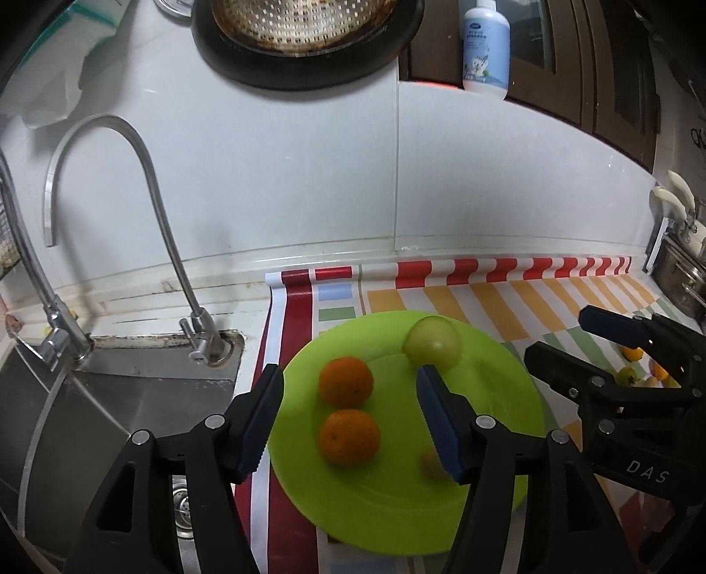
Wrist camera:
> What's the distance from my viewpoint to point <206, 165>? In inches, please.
Approximately 9.4 inches
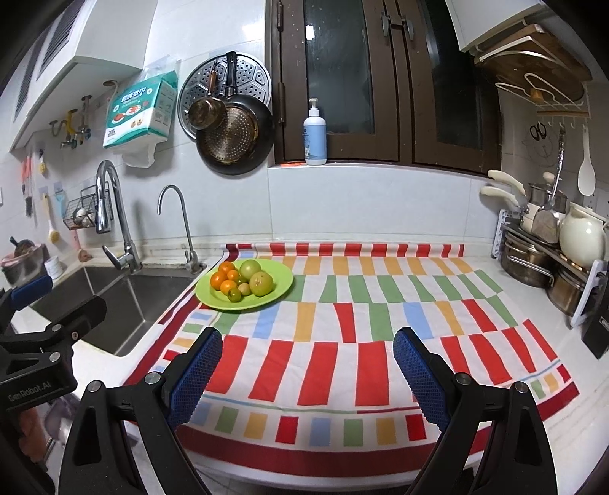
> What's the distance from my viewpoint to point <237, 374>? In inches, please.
Approximately 11.5 inches
